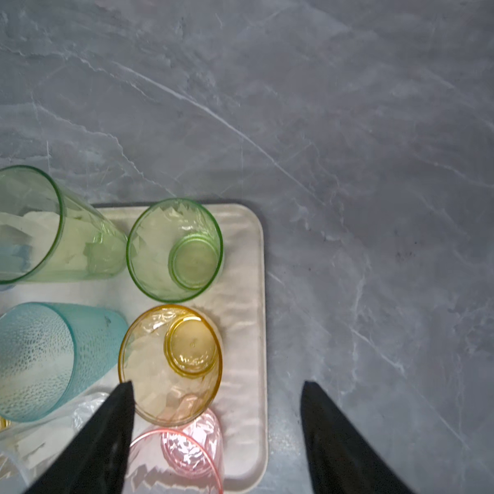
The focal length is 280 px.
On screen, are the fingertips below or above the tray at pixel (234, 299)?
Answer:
below
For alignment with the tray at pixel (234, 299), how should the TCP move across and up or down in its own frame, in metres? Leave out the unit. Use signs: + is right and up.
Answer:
+0.025, -0.107
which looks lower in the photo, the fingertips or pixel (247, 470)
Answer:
pixel (247, 470)
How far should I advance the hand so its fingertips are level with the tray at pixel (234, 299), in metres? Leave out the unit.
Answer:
0.183
